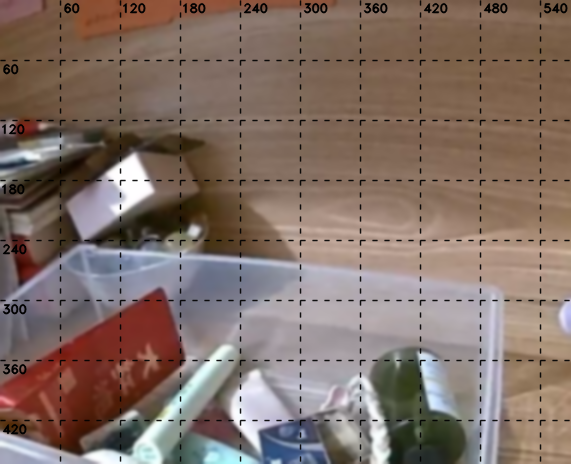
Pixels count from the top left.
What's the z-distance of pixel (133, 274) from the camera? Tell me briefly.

Maybe 0.322 metres.

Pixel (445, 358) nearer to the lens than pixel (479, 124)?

Yes

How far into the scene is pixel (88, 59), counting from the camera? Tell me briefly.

0.410 metres or so.

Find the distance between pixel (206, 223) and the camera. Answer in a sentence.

It's roughly 0.398 metres from the lens.

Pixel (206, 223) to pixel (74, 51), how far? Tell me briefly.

Roughly 0.191 metres.

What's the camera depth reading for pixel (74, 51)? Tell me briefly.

Estimated at 0.410 metres.

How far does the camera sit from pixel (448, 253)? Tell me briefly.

Looks like 0.383 metres.

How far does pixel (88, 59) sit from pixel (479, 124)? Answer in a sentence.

The distance is about 0.303 metres.

